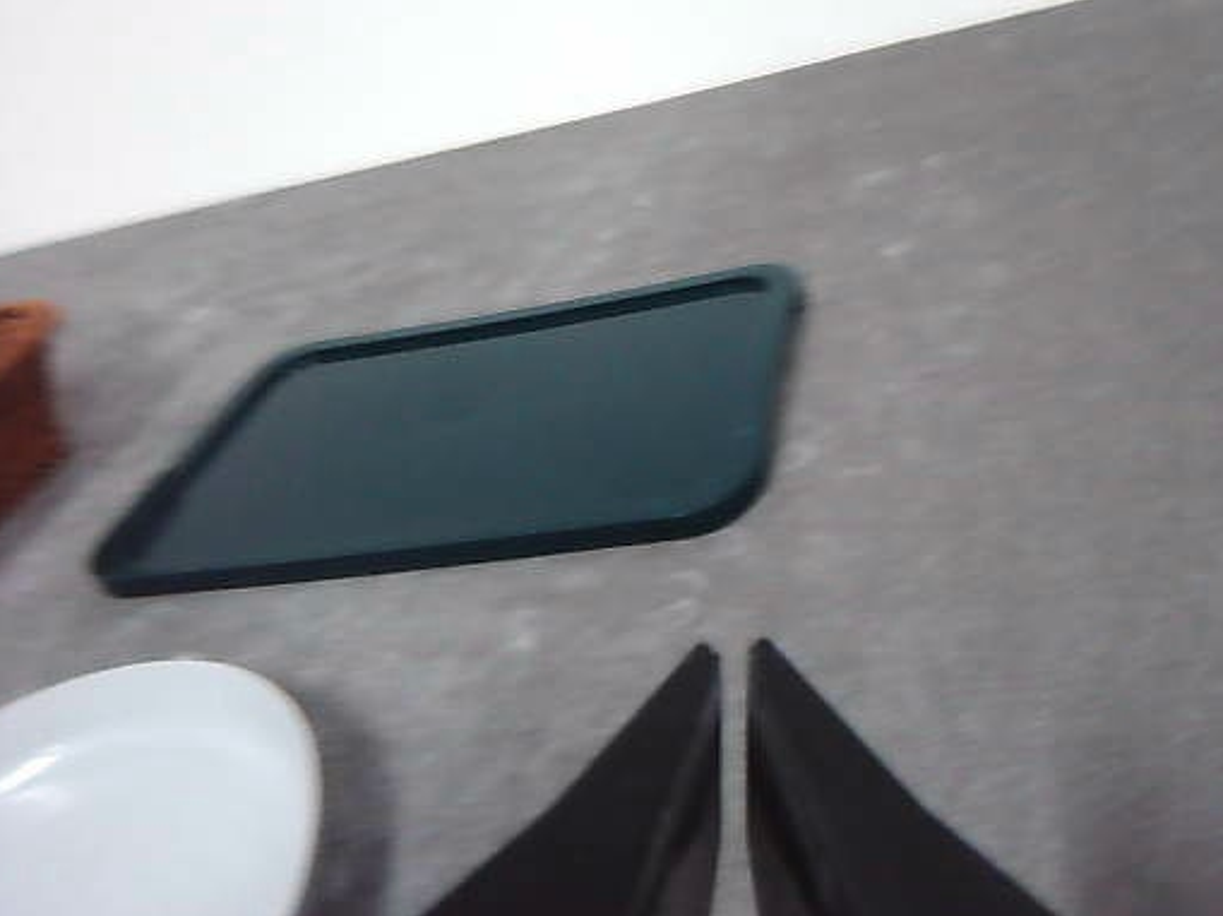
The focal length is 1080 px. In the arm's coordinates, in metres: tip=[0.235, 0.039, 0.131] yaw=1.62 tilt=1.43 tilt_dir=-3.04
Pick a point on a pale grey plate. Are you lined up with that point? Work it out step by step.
Pale grey plate: pixel (109, 854)
Going straight down, the gripper lands: below the image
Offset right in the image ≈ -0.208 m
Offset up in the image ≈ 0.100 m
Image right, in the arm's axes = (cos(yaw), sin(yaw)) = (cos(1.62), sin(1.62)) = (-0.049, 0.999)
Image up, in the arm's axes = (-sin(yaw), cos(yaw)) = (-0.999, -0.049)
Move = offset right × image right + offset up × image up = -0.208 × (-0.049, 0.999) + 0.100 × (-0.999, -0.049) = (-0.090, -0.213) m
Target = tip + move = (0.235, 0.039) + (-0.090, -0.213) = (0.145, -0.174) m
Length of the move = √((-0.090)² + (-0.213)²) = 0.231 m
Lined up (within 0.02 m)? 0.231 ≥ 0.02, so no
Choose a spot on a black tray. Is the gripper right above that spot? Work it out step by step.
Black tray: pixel (481, 433)
Going straight down, the gripper lands: below the image
Offset right in the image ≈ -0.133 m
Offset up in the image ≈ 0.267 m
Image right, in the arm's axes = (cos(yaw), sin(yaw)) = (cos(1.62), sin(1.62)) = (-0.049, 0.999)
Image up, in the arm's axes = (-sin(yaw), cos(yaw)) = (-0.999, -0.049)
Move = offset right × image right + offset up × image up = -0.133 × (-0.049, 0.999) + 0.267 × (-0.999, -0.049) = (-0.260, -0.146) m
Target = tip + move = (0.235, 0.039) + (-0.260, -0.146) = (-0.025, -0.107) m
Length of the move = √((-0.260)² + (-0.146)²) = 0.298 m
Lined up (within 0.02 m)? 0.298 ≥ 0.02, so no
